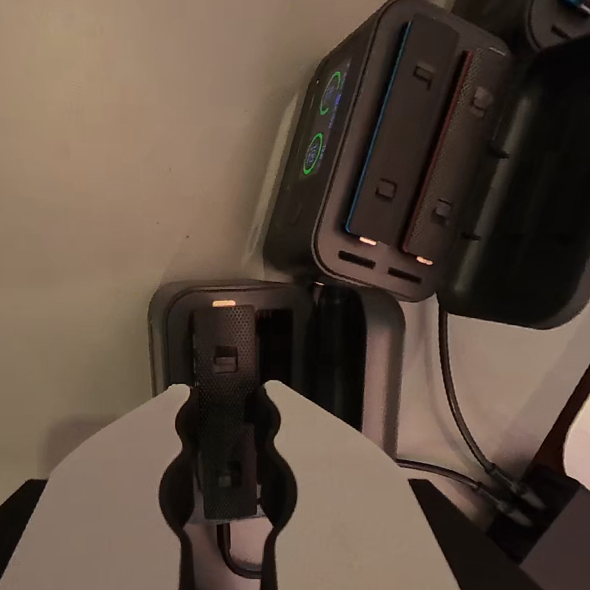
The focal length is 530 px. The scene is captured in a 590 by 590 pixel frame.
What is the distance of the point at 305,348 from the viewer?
6.49 inches

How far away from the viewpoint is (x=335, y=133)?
0.173m

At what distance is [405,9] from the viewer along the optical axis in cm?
17.1

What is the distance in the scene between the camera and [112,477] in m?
0.087

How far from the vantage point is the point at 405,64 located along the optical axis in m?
0.166

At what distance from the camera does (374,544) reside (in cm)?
7.7

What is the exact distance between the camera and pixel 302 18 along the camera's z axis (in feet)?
0.695

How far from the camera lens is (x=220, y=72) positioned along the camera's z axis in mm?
203
